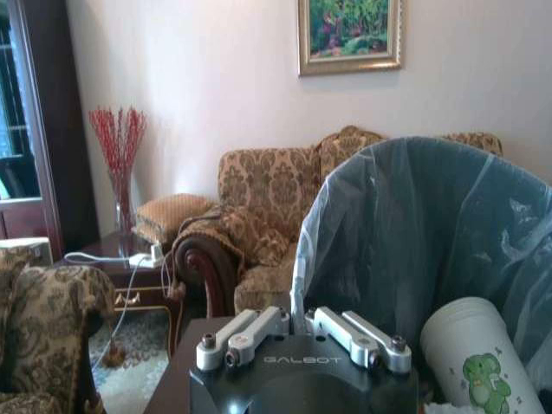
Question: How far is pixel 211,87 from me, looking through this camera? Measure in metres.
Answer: 2.285m.

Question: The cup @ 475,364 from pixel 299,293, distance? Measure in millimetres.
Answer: It's about 151mm.

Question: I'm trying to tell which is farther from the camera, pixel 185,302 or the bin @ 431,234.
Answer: That would be pixel 185,302.

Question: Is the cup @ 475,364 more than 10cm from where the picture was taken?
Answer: Yes

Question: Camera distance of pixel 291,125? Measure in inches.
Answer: It's roughly 90.3in from the lens.

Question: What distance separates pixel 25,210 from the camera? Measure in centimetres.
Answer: It's roughly 205.2cm from the lens.

